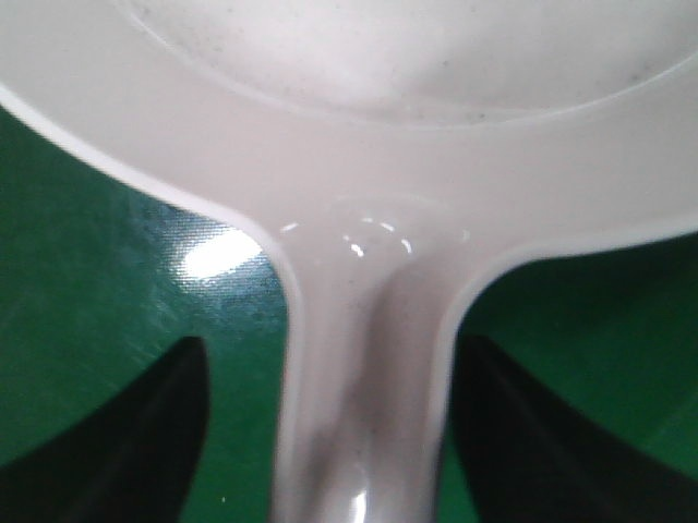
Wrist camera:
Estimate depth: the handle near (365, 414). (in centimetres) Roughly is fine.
10 centimetres.

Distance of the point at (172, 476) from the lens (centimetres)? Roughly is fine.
7 centimetres.

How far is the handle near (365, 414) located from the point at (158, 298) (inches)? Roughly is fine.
4 inches.

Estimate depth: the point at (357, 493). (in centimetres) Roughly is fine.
10 centimetres.

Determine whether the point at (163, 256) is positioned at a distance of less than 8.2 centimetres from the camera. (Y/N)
N.

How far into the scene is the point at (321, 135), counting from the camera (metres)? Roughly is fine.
0.13 metres.

